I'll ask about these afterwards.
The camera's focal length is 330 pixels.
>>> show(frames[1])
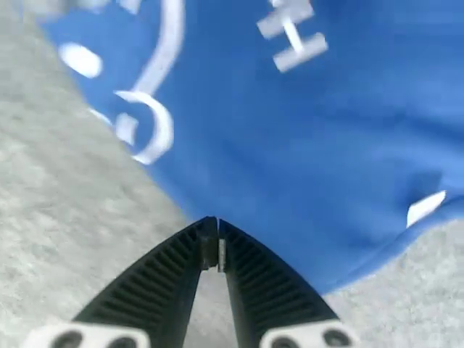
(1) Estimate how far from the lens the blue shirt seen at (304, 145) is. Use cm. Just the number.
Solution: 14.6
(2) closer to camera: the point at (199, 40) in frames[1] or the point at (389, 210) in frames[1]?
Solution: point at (199, 40) in frames[1]
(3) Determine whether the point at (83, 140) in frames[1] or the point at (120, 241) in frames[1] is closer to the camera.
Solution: point at (83, 140) in frames[1]
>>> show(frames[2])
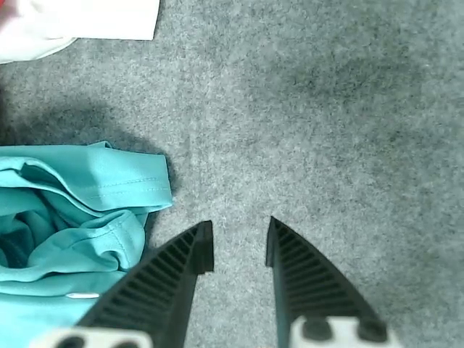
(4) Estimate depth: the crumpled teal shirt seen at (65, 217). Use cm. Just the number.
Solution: 20.9
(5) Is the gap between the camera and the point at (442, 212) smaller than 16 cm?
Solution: No.
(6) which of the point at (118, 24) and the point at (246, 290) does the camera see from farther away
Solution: point at (246, 290)
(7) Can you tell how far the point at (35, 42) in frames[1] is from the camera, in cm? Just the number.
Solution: 13.2
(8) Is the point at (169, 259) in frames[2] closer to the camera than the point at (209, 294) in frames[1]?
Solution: Yes.
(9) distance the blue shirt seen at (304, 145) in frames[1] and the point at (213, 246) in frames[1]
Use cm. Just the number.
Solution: 6.0
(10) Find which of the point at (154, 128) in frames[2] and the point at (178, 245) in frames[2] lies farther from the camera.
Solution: point at (154, 128) in frames[2]
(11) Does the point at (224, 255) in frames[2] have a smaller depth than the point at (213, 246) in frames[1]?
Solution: No.
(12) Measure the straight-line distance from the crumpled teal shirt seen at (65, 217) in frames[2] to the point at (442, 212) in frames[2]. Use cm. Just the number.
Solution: 24.8
